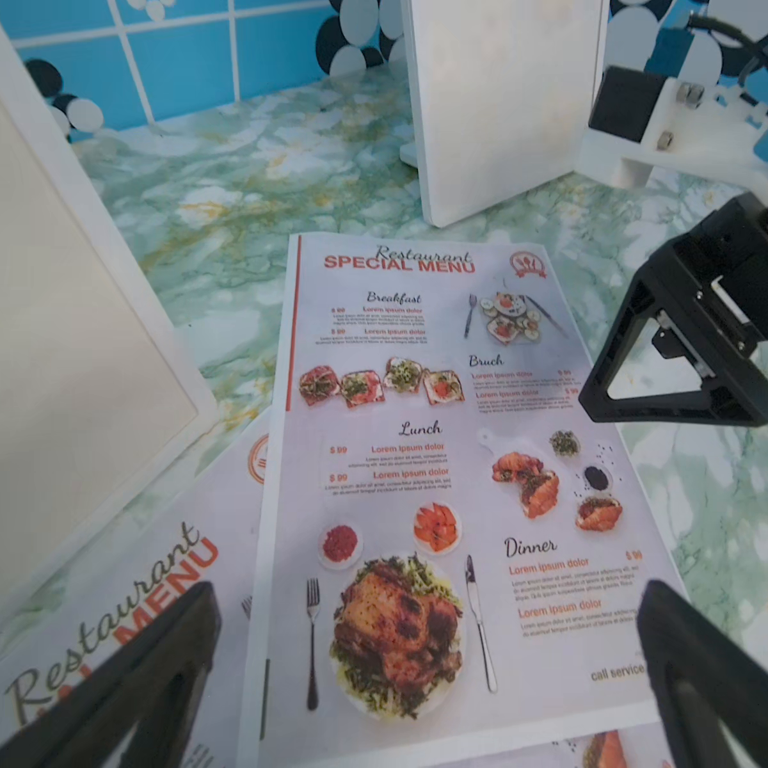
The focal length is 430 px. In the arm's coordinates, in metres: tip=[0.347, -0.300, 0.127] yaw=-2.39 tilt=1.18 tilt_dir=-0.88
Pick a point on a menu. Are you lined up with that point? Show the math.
Menu: at (457, 526)
Going straight down, the gripper lands at: (383, 675)
Offset right in the image ≈ 0.035 m
Offset up in the image ≈ 0.060 m
Image right, in the arm's axes = (cos(yaw), sin(yaw)) = (cos(-2.39), sin(-2.39)) = (-0.731, -0.683)
Image up, in the arm's axes = (-sin(yaw), cos(yaw)) = (0.683, -0.731)
Move = offset right × image right + offset up × image up = 0.035 × (-0.731, -0.683) + 0.060 × (0.683, -0.731) = (0.015, -0.068) m
Goal = tip + move = (0.347, -0.300) + (0.015, -0.068) = (0.362, -0.368) m
Distance to move = √(0.015² + (-0.068)²) = 0.070 m
Lined up (within 0.02 m)? 0.070 ≥ 0.02, so no
